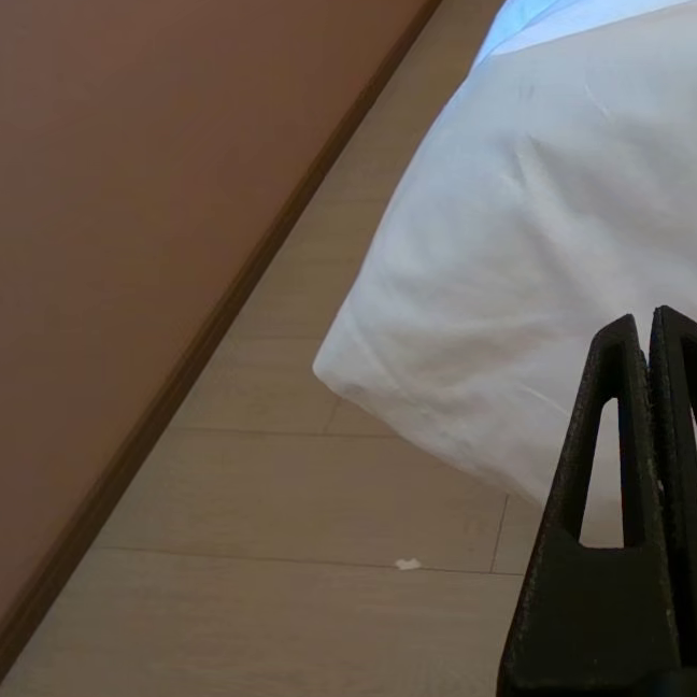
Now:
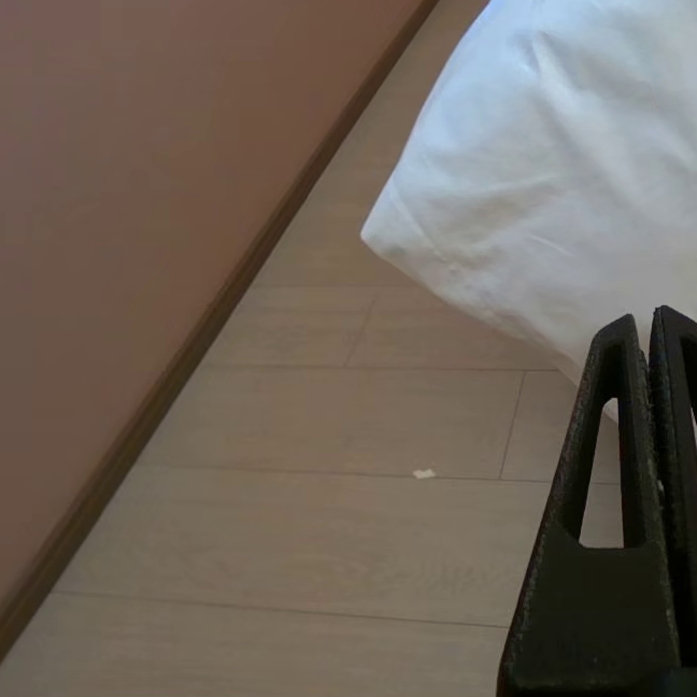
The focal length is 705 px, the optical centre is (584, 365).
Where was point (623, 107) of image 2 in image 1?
[636, 241]
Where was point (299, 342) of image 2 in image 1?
[274, 406]
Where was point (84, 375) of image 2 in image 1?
[32, 455]
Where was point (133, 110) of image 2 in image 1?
[91, 159]
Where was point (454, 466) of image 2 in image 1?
[441, 555]
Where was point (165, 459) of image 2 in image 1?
[124, 542]
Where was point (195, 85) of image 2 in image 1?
[162, 128]
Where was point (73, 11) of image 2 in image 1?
[20, 55]
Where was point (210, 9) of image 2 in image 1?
[180, 45]
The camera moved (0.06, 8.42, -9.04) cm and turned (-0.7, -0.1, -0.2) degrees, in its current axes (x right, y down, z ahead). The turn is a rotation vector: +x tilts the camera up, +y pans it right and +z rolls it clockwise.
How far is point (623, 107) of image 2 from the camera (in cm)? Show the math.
In image 1: (636, 241)
Lens distortion: small
With the camera's turn undone = (636, 241) rotated by (0.7, 0.1, 0.2) degrees = (638, 232)
Parallax in y = 232 - 107 = 125 px
Pixels from centre = 232 - 365 = -133 px
Depth = (focal length * move down - pixels from centre * move ahead) / parallax = (705 * 8.42 - (-133) * (-9.04)) / 125 = (5936.1 - 1202.32) / 125 = 4733.78 / 125 = 37.9 cm
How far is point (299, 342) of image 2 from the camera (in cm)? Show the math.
In image 1: (274, 406)
Lens distortion: small
With the camera's turn undone = (274, 406) rotated by (0.7, 0.1, 0.2) degrees = (276, 396)
Parallax in y = 396 - 342 = 54 px
Pixels from centre = 396 - 365 = 31 px
Depth = (focal length * move down - pixels from centre * move ahead) / parallax = (705 * 8.42 - 31 * (-9.04)) / 54 = (5936.1 - (-280.24)) / 54 = 6216.34 / 54 = 115.1 cm
